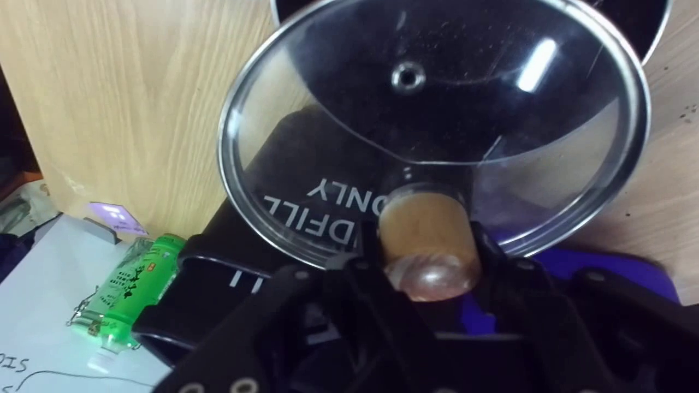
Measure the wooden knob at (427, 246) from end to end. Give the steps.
Real size ≈ 4.2 cm
Opposite edges: (413, 191), (441, 300)
Apparent size = √((441 - 413)² + (300 - 191)²) = 113 px
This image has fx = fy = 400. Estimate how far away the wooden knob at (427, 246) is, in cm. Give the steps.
Depth = focal length · real size / apparent size = 400 · 4.2 / 113 = 14.9 cm
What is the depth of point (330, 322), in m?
0.12
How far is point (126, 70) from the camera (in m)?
0.40
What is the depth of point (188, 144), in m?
0.46
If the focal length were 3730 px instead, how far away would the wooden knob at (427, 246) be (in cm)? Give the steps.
Depth = focal length · real size / apparent size = 3730 · 4.2 / 113 = 138.6 cm
